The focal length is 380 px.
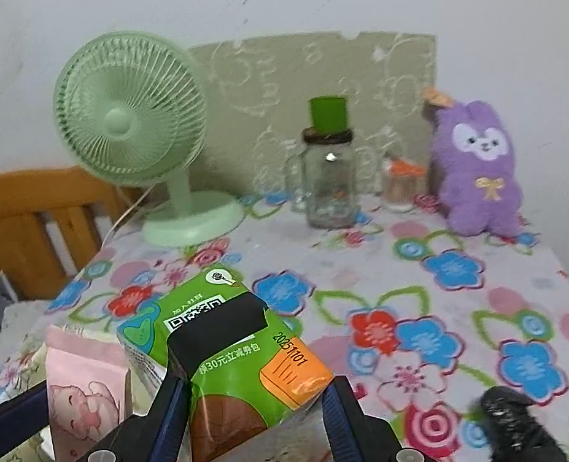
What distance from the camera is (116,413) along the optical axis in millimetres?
120

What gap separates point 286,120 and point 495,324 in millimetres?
451

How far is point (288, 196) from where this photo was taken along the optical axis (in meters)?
0.668

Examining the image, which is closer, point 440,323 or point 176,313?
point 176,313

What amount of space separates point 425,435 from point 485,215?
1.143ft

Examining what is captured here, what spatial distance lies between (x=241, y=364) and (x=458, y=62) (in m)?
0.609

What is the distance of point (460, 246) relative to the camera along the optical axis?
1.579ft

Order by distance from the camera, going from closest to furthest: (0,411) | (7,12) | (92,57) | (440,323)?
(0,411)
(440,323)
(92,57)
(7,12)

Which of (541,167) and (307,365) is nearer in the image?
(307,365)

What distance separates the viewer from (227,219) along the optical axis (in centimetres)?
58.3

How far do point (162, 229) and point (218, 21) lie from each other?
1.183 ft

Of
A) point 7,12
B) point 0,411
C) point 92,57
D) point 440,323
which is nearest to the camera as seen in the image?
point 0,411

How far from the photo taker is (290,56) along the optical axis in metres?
0.574

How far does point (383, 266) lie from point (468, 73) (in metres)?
0.368

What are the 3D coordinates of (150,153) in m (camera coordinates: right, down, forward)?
(-0.166, -0.102, 0.451)

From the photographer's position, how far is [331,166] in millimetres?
502

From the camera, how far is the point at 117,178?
479mm

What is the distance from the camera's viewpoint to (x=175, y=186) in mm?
573

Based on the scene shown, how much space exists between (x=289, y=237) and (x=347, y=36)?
338 mm

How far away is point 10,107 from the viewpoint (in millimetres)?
655

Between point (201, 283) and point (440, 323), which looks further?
point (440, 323)

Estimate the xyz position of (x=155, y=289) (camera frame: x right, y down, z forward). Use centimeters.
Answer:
(-16.4, 7.2, 45.8)

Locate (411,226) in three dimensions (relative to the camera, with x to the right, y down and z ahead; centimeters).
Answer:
(18.8, -1.1, 54.1)
